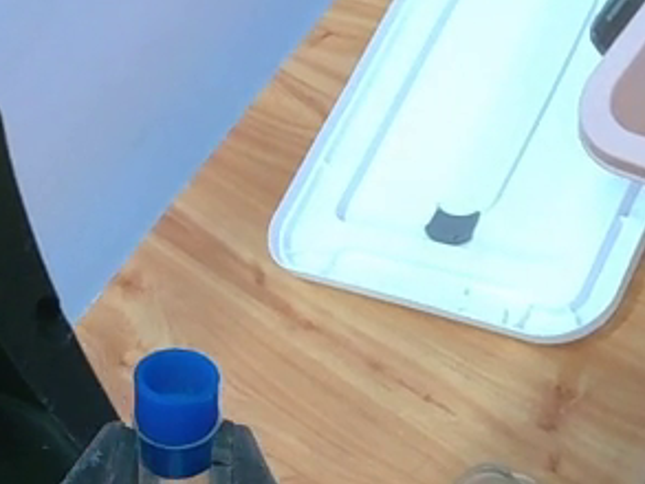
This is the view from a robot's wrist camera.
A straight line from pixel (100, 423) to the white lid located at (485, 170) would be 416mm long.
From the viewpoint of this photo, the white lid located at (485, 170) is 561mm away.
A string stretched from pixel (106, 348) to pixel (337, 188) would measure 190mm.
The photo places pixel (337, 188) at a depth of 600mm.
